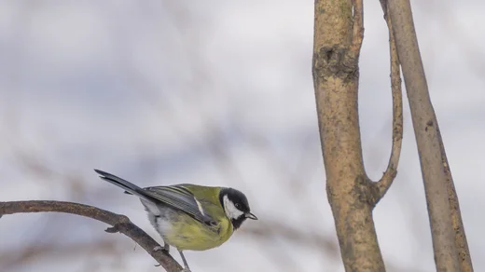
Prompt: Camera distance of the great tit bird seen at 190,214 (mm)? Number only.
Response: 914

